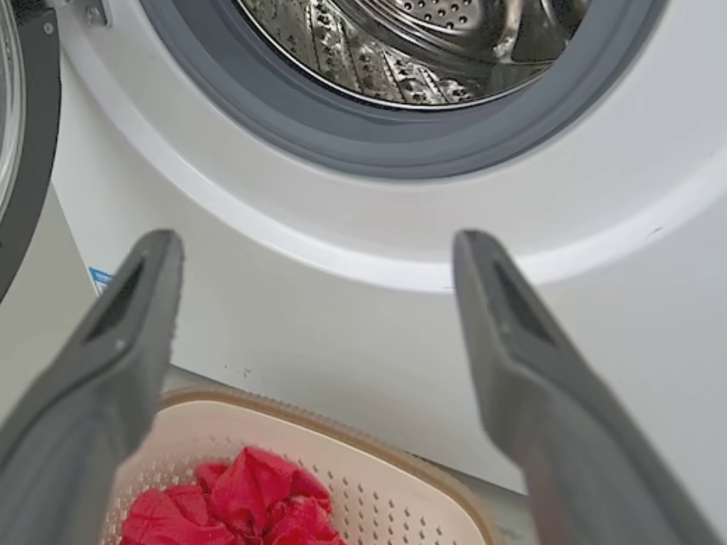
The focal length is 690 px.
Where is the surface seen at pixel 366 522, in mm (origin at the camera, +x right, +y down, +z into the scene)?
(0, 194, 558)

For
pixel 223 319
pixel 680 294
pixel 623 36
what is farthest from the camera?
pixel 223 319

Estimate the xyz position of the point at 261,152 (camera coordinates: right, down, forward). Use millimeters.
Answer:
(-77, -89, 505)

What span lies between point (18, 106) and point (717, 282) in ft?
1.464

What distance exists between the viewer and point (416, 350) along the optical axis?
54.5 centimetres

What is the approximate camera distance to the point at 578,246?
438mm

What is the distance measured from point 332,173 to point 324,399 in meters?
0.244

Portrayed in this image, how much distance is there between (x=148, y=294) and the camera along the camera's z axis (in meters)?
0.096

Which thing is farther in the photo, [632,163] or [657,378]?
[657,378]

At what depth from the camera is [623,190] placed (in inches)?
15.96

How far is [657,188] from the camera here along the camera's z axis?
1.297ft

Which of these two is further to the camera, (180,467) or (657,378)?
(180,467)

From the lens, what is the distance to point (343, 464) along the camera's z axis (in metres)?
0.538

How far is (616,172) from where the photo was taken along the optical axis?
0.402 meters

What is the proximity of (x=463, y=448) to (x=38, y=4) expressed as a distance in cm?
47.6

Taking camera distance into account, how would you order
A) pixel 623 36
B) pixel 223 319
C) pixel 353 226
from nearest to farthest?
1. pixel 623 36
2. pixel 353 226
3. pixel 223 319

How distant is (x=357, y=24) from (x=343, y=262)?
0.395 metres

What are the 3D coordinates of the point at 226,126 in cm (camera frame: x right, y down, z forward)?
(-10.3, -10.9, 50.2)

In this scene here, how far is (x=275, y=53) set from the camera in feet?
1.706

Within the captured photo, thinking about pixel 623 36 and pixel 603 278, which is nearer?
pixel 623 36

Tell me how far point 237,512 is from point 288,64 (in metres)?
0.344

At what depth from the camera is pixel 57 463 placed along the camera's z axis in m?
0.074

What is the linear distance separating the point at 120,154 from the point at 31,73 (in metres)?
0.108
